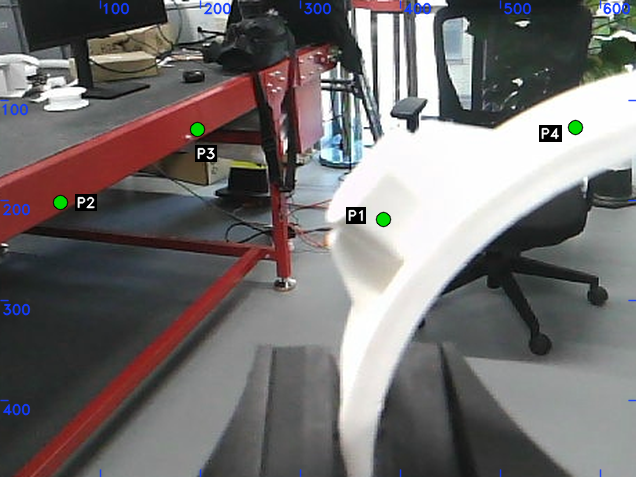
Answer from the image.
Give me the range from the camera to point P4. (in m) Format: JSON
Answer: {"answer_m": 0.08}
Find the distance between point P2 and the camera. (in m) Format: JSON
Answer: {"answer_m": 1.35}
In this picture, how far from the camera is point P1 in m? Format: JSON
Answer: {"answer_m": 0.09}
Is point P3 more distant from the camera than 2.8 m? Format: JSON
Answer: {"answer": false}
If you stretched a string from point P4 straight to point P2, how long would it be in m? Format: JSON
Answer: {"answer_m": 1.37}
